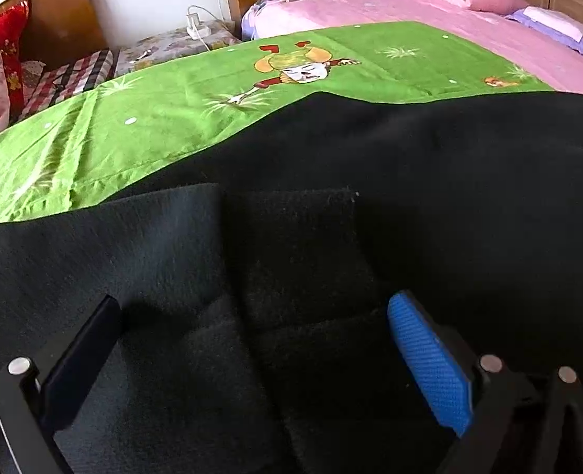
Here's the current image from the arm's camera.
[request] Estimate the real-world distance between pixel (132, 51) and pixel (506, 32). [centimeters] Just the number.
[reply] 146.4
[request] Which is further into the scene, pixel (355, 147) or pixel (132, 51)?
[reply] pixel (132, 51)
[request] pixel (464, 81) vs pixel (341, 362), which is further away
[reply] pixel (464, 81)
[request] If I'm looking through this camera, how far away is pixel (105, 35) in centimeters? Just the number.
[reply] 108.6
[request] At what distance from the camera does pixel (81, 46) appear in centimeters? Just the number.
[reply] 104.0
